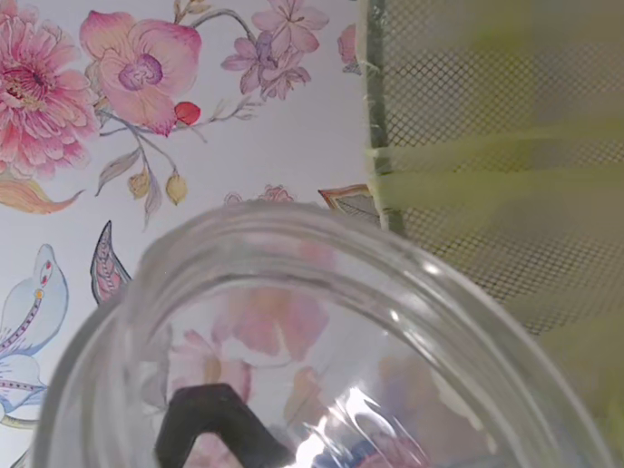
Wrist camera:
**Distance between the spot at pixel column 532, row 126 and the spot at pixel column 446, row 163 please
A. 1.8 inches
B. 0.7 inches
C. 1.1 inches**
A. 1.8 inches

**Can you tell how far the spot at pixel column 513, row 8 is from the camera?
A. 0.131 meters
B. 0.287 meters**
B. 0.287 meters

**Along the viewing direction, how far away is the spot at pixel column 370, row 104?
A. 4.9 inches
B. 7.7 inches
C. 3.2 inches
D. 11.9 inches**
D. 11.9 inches

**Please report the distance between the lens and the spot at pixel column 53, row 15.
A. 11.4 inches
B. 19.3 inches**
B. 19.3 inches

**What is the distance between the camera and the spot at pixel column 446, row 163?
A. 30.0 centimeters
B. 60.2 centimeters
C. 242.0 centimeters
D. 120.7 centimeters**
A. 30.0 centimeters

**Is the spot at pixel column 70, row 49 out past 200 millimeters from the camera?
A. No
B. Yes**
B. Yes

